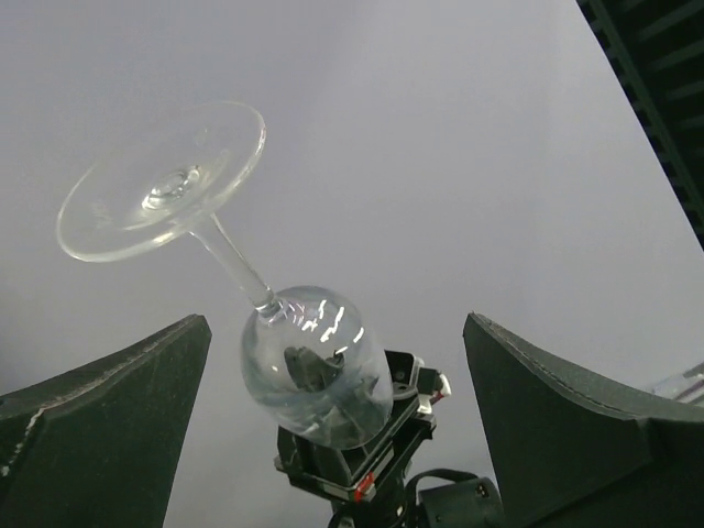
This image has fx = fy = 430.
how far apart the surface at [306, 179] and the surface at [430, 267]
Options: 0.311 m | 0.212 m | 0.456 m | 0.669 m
0.212 m
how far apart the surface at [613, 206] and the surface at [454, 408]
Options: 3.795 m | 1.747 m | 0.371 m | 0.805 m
0.371 m
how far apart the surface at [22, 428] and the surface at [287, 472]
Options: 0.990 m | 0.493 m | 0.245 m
0.245 m
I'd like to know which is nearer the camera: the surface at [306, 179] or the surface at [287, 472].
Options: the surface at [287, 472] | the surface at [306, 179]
the surface at [287, 472]
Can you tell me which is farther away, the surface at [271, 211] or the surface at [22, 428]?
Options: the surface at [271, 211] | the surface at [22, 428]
the surface at [271, 211]
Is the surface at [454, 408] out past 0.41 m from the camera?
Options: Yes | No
Yes
